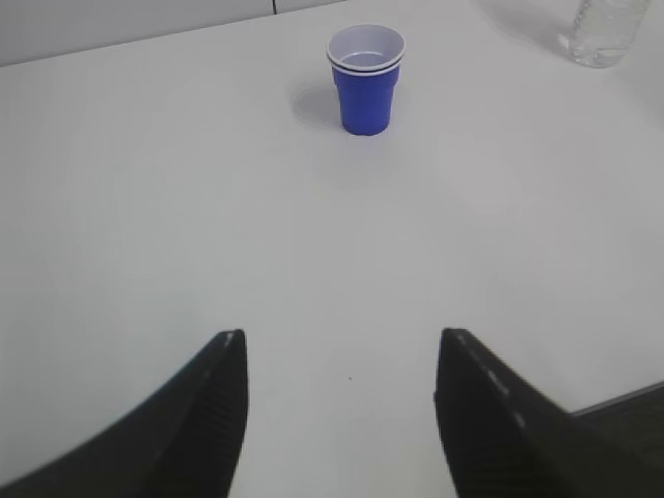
**check: width of the cup at column 366, row 77 < 90 mm?**
yes

**What's the overall length of the cup at column 366, row 77? Reply in plain English.**
Approximately 105 mm.

